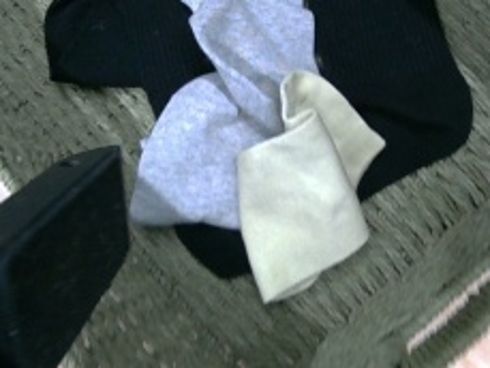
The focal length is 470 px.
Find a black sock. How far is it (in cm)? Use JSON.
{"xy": [118, 35], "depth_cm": 27.4}
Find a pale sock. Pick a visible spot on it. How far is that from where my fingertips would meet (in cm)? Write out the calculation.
Where the fingertips would meet: at (335, 170), depth: about 11.2 cm
Pale sock: at (300, 172), depth: about 23.1 cm
Forward = object depth - fingertip depth = 23.1 - 11.2 = 11.9 cm
Right of the fingertips: about -0.8 cm
Down from the fingertips: about 1.0 cm
Distance = sqrt(forward^2 + right^2 + down^2) = sqrt(11.9^2 + (-0.8)^2 + 1.0^2) = 12.0 cm
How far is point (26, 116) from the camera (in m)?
0.285
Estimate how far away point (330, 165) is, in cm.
22.9
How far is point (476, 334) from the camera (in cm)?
14.9
